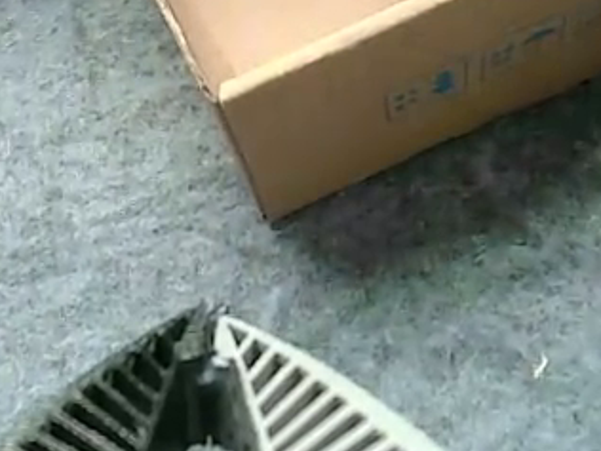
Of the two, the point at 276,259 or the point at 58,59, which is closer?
the point at 276,259

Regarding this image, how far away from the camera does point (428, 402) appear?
181 mm

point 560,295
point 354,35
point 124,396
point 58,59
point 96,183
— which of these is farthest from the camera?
point 58,59

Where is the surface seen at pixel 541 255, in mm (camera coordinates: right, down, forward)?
(53, 7, 192)

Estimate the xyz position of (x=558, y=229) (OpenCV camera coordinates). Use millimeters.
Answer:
(57, 1, 194)

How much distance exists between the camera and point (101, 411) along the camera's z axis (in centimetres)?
10.4

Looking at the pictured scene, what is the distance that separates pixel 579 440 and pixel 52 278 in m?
0.125

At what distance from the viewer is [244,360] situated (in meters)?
0.120

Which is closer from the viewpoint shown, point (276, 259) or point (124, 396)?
point (124, 396)

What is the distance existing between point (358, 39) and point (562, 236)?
6.8cm

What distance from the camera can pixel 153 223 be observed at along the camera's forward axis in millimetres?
212

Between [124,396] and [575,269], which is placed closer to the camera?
[124,396]

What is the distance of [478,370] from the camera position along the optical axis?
18.2 cm

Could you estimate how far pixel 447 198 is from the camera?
0.660 feet

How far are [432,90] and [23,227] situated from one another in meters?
0.109

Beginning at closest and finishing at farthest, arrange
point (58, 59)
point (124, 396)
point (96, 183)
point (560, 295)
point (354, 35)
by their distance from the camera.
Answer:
point (124, 396)
point (354, 35)
point (560, 295)
point (96, 183)
point (58, 59)

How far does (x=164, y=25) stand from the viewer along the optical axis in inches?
9.49

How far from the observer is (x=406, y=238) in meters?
0.199

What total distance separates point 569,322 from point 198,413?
3.72 inches

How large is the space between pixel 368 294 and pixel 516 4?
2.71 inches

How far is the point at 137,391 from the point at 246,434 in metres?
0.015

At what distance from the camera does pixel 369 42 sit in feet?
0.535

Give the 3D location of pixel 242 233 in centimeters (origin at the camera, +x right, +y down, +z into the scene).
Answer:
(-1.4, 0.2, 20.6)
